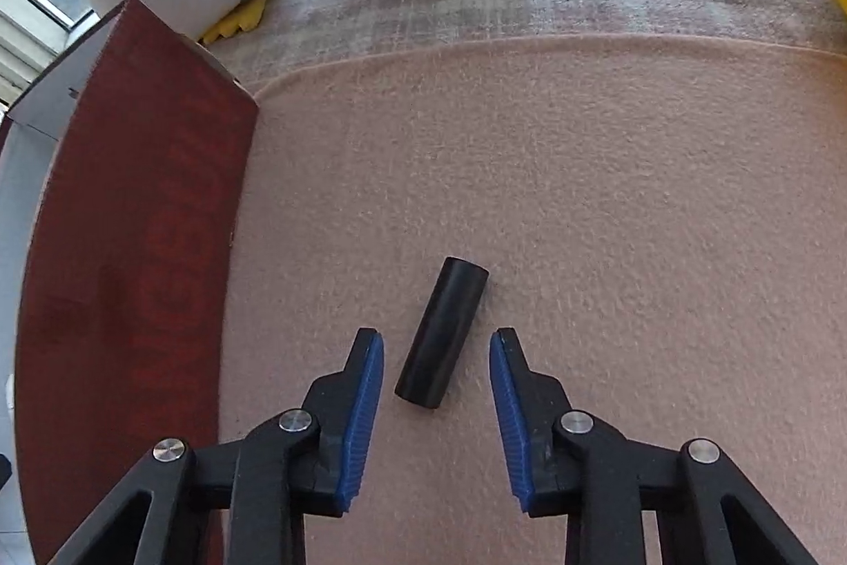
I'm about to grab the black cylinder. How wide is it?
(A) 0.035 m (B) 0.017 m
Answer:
B
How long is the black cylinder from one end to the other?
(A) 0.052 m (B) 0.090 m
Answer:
A
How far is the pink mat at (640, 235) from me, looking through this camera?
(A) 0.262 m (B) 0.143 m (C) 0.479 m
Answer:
B
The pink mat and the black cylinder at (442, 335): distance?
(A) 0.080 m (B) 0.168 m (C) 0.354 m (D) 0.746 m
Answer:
A
